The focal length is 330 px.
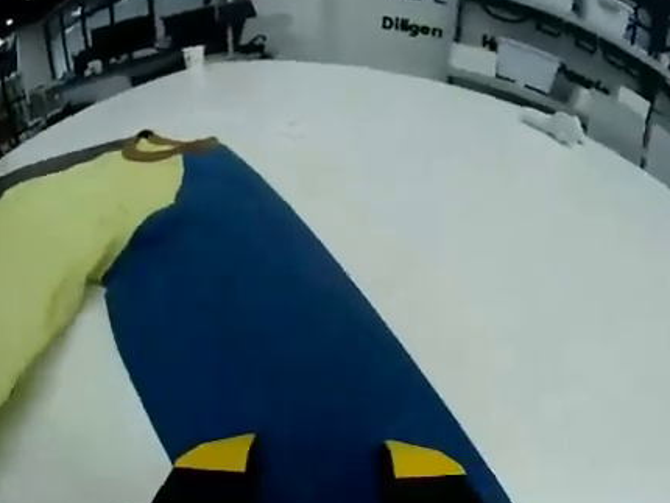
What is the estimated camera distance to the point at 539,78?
5.063 feet

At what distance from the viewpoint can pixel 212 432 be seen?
0.109m

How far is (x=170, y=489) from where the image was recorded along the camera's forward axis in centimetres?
6.2

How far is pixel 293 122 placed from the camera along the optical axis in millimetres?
408

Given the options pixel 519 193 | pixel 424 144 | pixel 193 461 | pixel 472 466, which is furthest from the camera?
pixel 424 144

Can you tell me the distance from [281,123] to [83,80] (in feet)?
8.740

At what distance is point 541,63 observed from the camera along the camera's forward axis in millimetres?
1478

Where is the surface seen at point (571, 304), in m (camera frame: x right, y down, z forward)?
(0.167, 0.031, 0.188)

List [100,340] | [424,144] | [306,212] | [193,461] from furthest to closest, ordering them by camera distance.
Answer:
[424,144], [306,212], [100,340], [193,461]

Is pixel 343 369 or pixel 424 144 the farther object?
pixel 424 144

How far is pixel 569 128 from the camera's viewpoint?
1.607 feet

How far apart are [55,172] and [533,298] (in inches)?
21.25

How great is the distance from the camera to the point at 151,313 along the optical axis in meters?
0.151

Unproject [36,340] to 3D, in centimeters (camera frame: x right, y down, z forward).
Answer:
(-17.2, 4.5, 12.7)

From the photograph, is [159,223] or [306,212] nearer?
[159,223]

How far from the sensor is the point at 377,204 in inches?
10.13

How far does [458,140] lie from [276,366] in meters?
0.384

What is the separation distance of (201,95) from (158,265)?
1.710ft

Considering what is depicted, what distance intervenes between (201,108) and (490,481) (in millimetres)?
581

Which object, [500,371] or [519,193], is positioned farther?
[519,193]

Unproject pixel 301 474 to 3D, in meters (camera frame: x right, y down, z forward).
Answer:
(-0.011, 0.081, 0.100)

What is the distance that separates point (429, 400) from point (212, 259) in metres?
0.138

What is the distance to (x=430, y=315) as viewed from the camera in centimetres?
17.4
